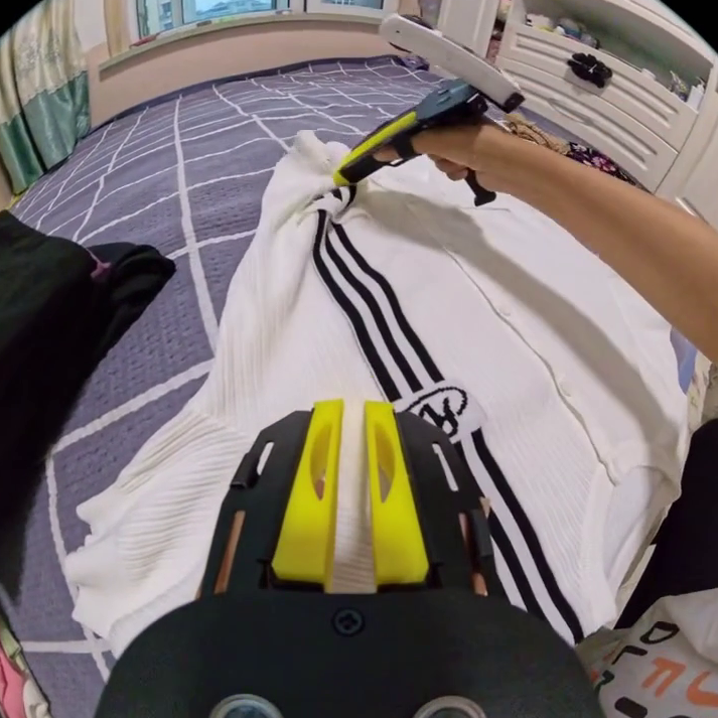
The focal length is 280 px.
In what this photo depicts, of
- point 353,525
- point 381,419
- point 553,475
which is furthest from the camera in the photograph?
point 553,475

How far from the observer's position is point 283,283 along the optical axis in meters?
0.230

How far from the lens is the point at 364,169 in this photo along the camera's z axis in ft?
0.886

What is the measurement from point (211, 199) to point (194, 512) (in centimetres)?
34.9

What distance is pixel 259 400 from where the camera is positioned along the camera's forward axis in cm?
17.2

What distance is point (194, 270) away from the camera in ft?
0.769

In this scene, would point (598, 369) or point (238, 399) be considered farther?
point (598, 369)

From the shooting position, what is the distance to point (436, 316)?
231mm

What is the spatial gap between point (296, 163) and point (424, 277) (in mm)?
256

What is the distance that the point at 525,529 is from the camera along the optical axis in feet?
0.472

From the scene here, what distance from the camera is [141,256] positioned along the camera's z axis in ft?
0.670

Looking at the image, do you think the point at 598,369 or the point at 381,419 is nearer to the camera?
the point at 381,419

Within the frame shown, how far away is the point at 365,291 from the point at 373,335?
0.046 m

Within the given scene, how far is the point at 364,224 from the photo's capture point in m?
0.287

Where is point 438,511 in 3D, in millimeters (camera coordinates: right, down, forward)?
(23, 42, 69)

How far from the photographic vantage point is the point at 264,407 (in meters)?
0.170

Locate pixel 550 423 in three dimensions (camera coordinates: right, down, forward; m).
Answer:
(0.153, 0.046, 0.191)

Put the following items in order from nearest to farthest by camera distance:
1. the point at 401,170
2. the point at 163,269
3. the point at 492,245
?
1. the point at 163,269
2. the point at 492,245
3. the point at 401,170

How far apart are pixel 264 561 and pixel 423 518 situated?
4.4cm

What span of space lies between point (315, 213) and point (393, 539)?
30.8 cm

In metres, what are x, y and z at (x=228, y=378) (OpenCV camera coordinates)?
(-0.087, 0.011, 0.176)

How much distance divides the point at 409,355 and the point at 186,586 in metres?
0.206

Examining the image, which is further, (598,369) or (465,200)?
(465,200)
